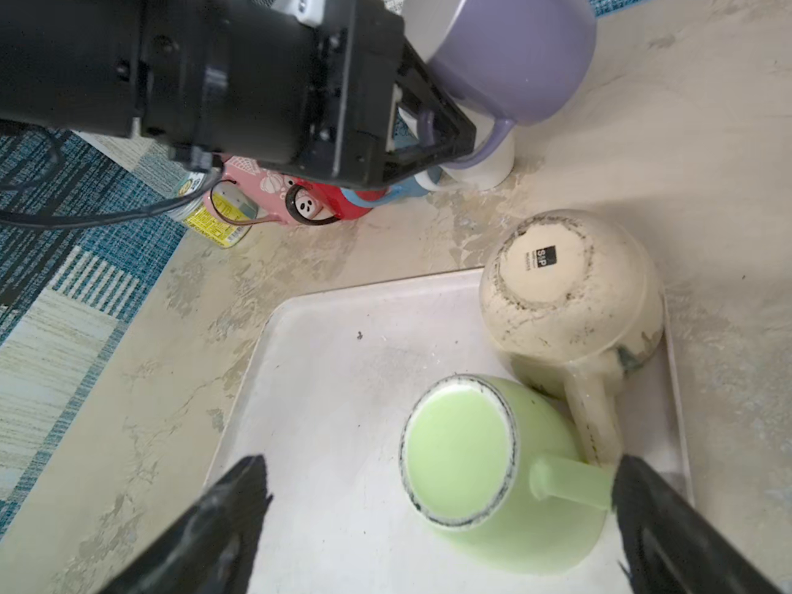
**Question:** Pick the one closer to the gripper's fingertips: the beige mug at (572,297) or the purple mug at (498,16)?
1. the purple mug 2. the beige mug
**Answer:** 2. the beige mug

**Question:** Would a rightward motion of the gripper carry it toward the green mug at (498,480)?
1. Yes 2. No
**Answer:** 1. Yes

**Question:** Left or right: which way does the tray at (355,348) travel to reach the green mug at (498,480) in this shot?
1. right 2. left
**Answer:** 1. right

